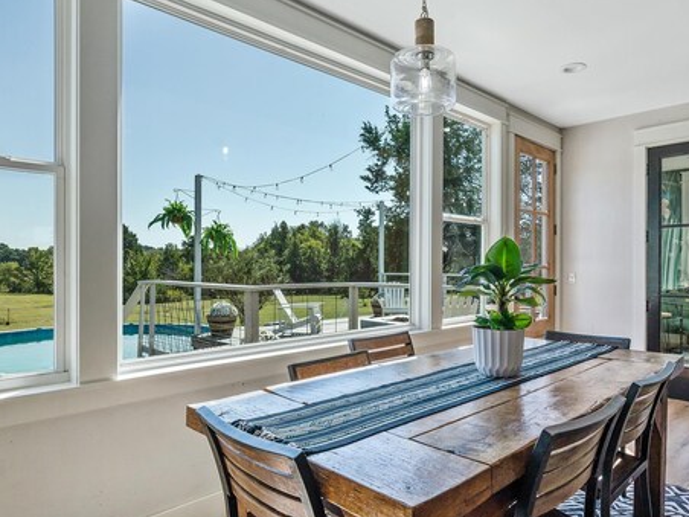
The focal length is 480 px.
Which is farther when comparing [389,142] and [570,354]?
[389,142]

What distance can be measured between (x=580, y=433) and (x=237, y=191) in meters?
2.03

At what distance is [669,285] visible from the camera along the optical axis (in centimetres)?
416

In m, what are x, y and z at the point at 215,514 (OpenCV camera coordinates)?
(-0.60, 1.22, 2.33)

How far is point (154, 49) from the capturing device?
2.36m

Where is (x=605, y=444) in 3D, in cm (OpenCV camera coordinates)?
(77, 55, 136)

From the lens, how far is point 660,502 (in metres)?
2.09

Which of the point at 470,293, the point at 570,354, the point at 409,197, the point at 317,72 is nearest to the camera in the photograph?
the point at 470,293

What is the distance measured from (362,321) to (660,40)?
2.62 metres

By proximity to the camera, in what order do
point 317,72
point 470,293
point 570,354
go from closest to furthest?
point 470,293 → point 570,354 → point 317,72

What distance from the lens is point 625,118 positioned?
14.6ft

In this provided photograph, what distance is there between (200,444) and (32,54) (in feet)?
5.86

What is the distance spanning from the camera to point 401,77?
1.94 m

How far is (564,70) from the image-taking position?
3463mm

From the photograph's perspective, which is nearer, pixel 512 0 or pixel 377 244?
pixel 512 0

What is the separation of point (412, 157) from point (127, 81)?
6.50ft

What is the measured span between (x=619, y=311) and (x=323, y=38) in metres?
3.65

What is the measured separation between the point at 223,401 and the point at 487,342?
0.99 m

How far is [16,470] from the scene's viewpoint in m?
1.82

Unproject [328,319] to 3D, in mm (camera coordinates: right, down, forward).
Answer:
(-93, 389, 3080)

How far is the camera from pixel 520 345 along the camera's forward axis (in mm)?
1837

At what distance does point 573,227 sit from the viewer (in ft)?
15.9
